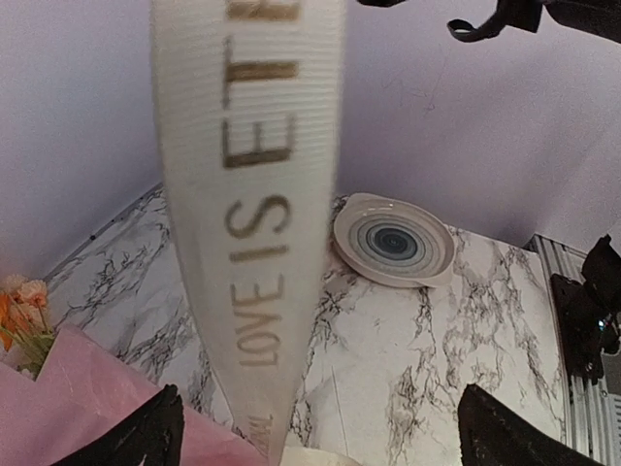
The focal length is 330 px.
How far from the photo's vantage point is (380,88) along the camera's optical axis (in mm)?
522

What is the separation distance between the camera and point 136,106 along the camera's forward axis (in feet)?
1.56

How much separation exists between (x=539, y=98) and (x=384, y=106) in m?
0.28

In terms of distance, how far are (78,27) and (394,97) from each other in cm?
52.0

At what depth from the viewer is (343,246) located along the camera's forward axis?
454 millimetres

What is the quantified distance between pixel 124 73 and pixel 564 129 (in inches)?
29.19

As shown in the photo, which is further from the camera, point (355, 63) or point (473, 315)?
point (355, 63)

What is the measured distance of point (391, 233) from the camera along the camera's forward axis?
49.6 cm

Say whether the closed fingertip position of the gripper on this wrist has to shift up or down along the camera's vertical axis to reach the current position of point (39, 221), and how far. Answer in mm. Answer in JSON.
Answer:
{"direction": "up", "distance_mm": 79}

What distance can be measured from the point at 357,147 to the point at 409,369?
41.9cm

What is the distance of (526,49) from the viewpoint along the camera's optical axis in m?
0.39

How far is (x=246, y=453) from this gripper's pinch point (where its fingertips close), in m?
0.20

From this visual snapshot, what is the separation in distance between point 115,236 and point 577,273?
2.655 ft

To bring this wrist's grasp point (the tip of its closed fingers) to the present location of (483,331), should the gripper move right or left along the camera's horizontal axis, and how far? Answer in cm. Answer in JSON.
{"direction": "right", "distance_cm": 21.3}

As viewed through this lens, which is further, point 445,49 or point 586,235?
point 586,235

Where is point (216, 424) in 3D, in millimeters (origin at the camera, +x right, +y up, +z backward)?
(-89, -164, -251)

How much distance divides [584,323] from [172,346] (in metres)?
0.54

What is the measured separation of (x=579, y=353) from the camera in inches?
13.19

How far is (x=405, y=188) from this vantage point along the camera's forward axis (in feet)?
2.02

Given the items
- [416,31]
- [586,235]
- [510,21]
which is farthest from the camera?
[586,235]

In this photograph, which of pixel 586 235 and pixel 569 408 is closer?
pixel 569 408

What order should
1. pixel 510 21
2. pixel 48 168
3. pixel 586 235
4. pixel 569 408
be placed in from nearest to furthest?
pixel 510 21, pixel 569 408, pixel 48 168, pixel 586 235

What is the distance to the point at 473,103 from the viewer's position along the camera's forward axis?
0.48 metres

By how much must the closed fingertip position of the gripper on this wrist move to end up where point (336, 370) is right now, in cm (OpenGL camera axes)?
(2.0, -8.4, -23.3)

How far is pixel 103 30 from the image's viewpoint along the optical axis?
350mm

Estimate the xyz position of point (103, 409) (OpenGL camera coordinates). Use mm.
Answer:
(-190, -151, -223)

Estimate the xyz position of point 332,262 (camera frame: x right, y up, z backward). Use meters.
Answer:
(0.022, -0.031, -0.449)
